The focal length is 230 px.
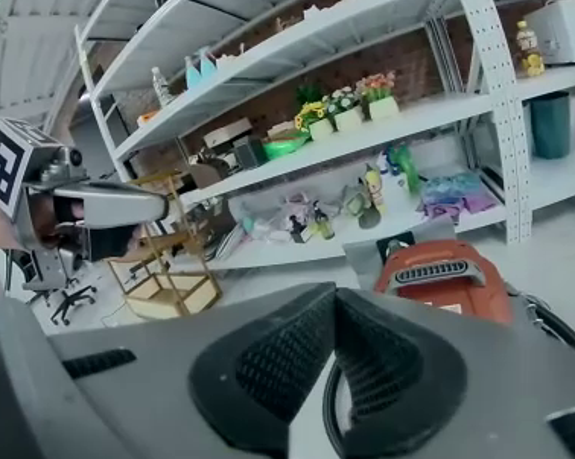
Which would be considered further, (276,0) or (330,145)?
(276,0)

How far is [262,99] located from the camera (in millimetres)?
1398

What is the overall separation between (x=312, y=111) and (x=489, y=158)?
100.2cm

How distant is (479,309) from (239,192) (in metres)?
1.78

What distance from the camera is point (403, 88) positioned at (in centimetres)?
102.3

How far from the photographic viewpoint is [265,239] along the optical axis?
134.6 centimetres

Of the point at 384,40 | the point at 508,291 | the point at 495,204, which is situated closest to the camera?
the point at 508,291

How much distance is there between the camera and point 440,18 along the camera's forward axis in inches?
26.52

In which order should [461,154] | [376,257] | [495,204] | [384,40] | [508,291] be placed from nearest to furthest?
[508,291]
[376,257]
[495,204]
[384,40]
[461,154]

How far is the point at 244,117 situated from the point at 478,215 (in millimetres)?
1537

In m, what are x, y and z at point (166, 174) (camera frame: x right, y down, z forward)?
(-0.640, -0.264, 1.164)

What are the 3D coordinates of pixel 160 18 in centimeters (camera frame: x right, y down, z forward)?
(-61.9, -85.7, 72.0)

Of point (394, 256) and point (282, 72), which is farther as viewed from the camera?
point (282, 72)

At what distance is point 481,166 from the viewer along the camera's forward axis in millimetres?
987

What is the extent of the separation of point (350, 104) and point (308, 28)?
36.4cm

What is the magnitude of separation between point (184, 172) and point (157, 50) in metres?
1.12

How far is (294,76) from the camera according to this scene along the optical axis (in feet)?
3.81

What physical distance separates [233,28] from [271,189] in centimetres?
112.4

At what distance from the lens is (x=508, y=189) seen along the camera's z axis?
56.8cm

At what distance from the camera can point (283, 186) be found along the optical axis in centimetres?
165.8

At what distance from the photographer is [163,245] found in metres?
1.17

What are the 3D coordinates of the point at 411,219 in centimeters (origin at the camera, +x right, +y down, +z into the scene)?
(51.2, -2.6, 87.5)

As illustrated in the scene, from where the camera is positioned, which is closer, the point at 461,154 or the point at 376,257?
the point at 376,257
